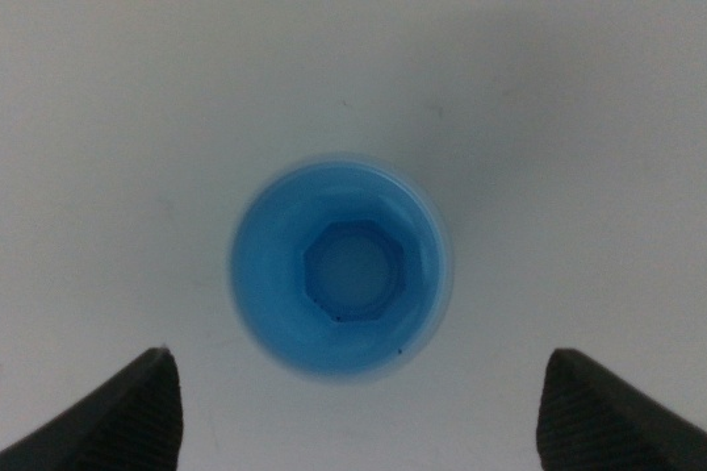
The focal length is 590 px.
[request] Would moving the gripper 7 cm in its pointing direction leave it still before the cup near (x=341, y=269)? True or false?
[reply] true
